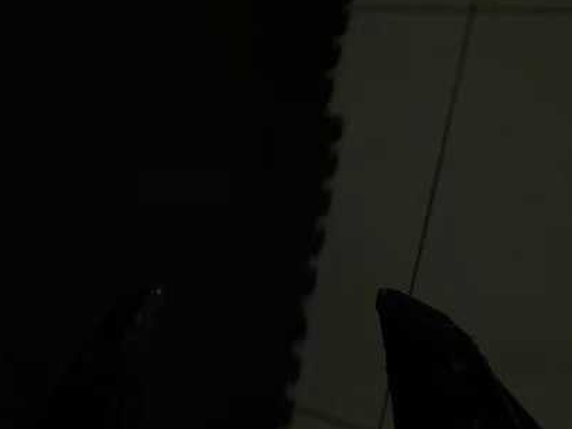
What distance is pixel (298, 209) from the camera at? Tell me briefly.
Answer:
Somewhere near 0.740 meters.
How far is pixel (318, 251) away from pixel (455, 229)? Tell me briefly.
Answer:
Around 0.170 meters.
the depth at pixel (455, 229)? Tell me briefly.
Answer:
The depth is 0.711 meters.
Find the depth of pixel (318, 251). Tell me briefly.
Answer:
It's 0.747 meters away.
Estimate the distance from the camera to pixel (418, 239). Tell me briefly.
Answer:
Depth: 0.718 meters.
What's the depth of pixel (415, 215) in this frame? Tell me briefly.
Answer:
Estimated at 0.727 meters.
I'm wondering how far pixel (356, 59) is from pixel (406, 240). Tell me briefly.
Answer:
About 0.269 meters apart.
